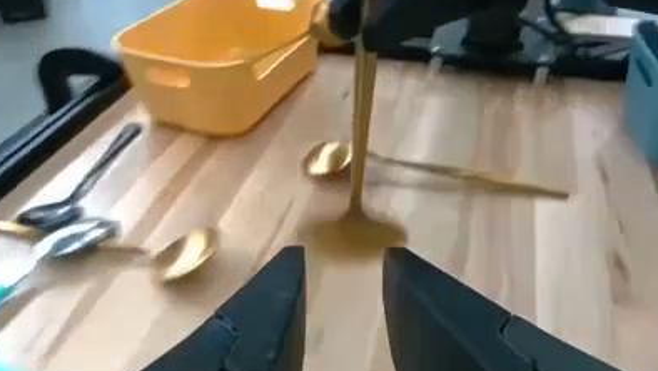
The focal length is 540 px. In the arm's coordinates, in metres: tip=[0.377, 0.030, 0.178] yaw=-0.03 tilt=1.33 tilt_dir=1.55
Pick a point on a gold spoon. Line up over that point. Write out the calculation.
Gold spoon: pixel (328, 159)
Going straight down, the gripper lands: below the image
Error right in the image ≈ 0.004 m
Error up in the image ≈ 0.311 m
Image right, in the arm's axes = (cos(yaw), sin(yaw)) = (cos(-0.03), sin(-0.03)) = (1.000, -0.030)
Image up, in the arm's axes = (-sin(yaw), cos(yaw)) = (0.030, 1.000)
Move = error right × image right + error up × image up = 0.004 × (1.000, -0.030) + 0.311 × (0.030, 1.000) = (0.013, 0.311) m
New position = tip + move = (0.377, 0.030) + (0.013, 0.311) = (0.390, 0.341) m
Length of the move = √(0.013² + 0.311²) = 0.311 m
Lined up before the move (within 0.02 m)? 0.311 ≥ 0.02, so no
